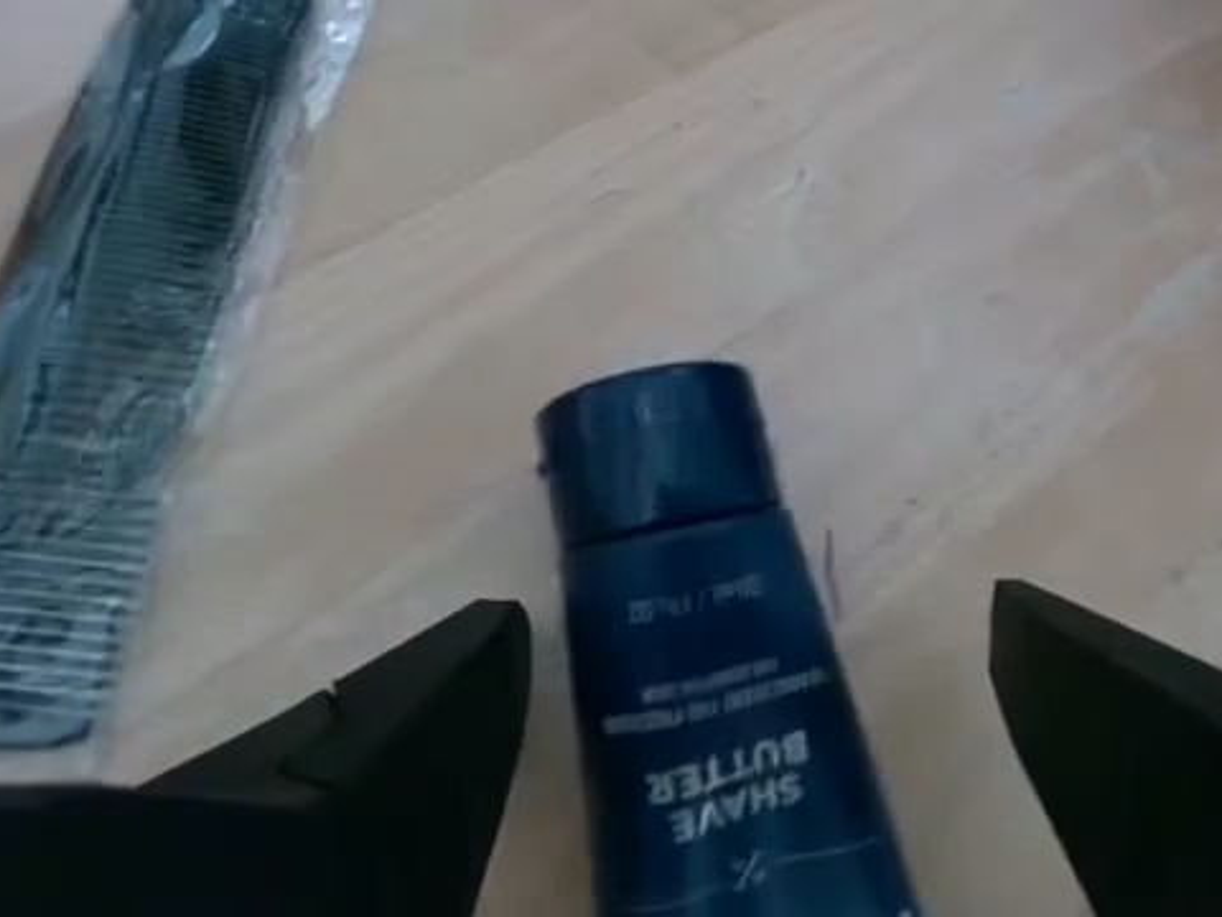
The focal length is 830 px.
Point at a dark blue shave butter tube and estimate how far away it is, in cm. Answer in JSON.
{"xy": [686, 635], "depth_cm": 9.1}
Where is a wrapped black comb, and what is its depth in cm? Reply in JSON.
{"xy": [77, 383], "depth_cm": 11.5}
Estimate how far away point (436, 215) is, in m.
0.131
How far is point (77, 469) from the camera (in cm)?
11.2
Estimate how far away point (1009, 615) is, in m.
0.101
